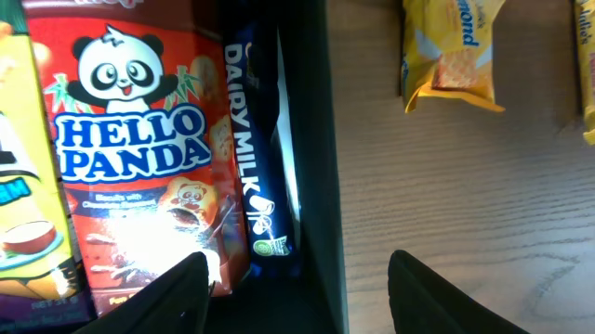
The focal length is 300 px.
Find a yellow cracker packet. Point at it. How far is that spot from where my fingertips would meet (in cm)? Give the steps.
Where the fingertips would meet: at (294, 276), depth ≈ 9.5 cm
Yellow cracker packet: at (447, 41), depth ≈ 16.0 cm
Forward = object depth - fingertip depth = 16.0 - 9.5 = 6.5 cm
Right of the fingertips ≈ 8.2 cm
Down from the fingertips ≈ -10.1 cm
Distance = sqrt(forward^2 + right^2 + down^2) = sqrt(6.5^2 + 8.2^2 + (-10.1)^2) = 14.5 cm
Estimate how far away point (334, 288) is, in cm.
12.8
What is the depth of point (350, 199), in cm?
19.3
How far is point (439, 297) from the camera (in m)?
0.07
